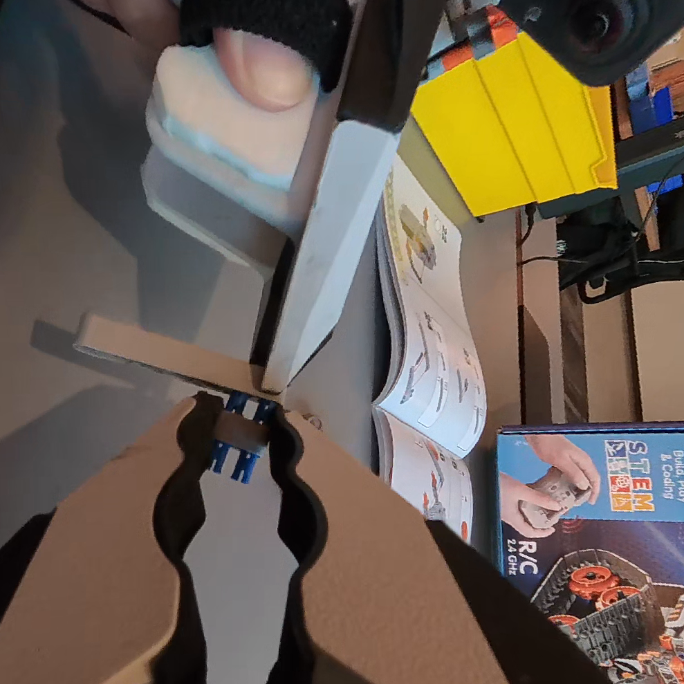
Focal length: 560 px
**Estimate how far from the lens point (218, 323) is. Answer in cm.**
22.2

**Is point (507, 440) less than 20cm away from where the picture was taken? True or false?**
false

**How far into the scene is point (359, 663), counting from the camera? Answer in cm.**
6.4

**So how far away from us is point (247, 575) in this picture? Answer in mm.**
201

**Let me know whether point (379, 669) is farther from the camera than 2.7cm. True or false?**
true

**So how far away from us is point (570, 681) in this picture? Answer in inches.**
2.6

